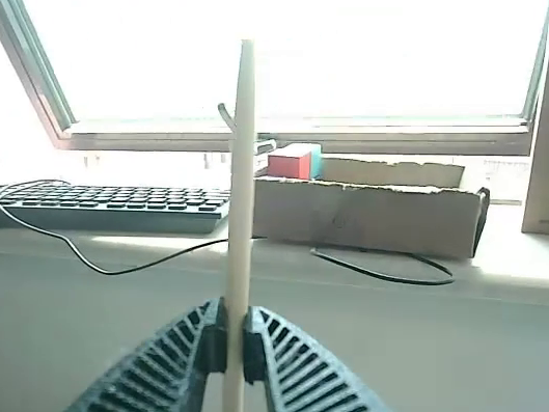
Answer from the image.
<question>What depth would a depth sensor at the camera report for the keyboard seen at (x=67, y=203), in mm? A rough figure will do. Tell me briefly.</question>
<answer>Looks like 430 mm.</answer>
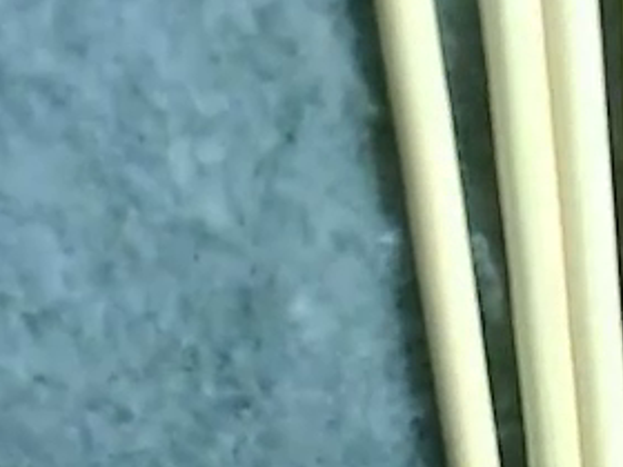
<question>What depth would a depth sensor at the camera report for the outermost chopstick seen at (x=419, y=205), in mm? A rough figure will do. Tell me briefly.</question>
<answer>Looks like 113 mm.</answer>
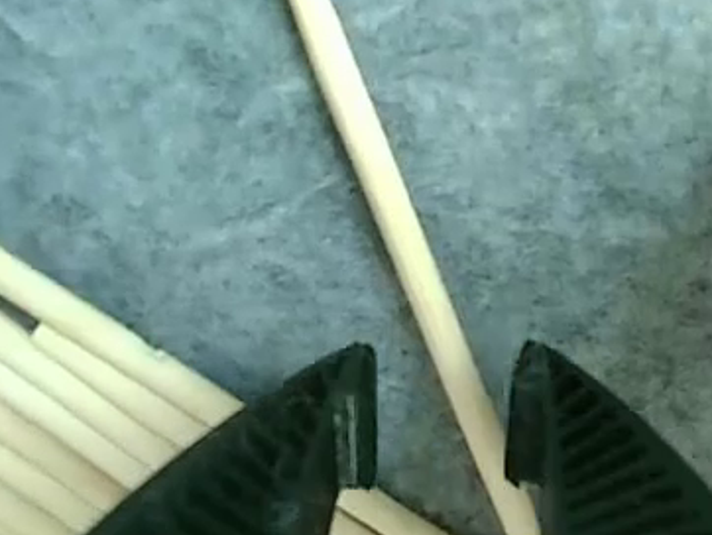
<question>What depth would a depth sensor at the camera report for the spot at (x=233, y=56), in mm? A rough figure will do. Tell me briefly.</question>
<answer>Looks like 125 mm.</answer>
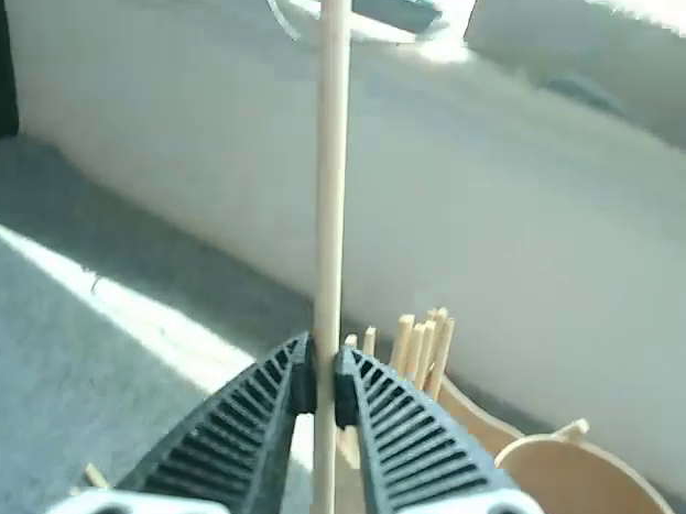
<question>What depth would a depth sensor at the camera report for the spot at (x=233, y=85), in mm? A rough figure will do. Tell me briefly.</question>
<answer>Looks like 482 mm.</answer>
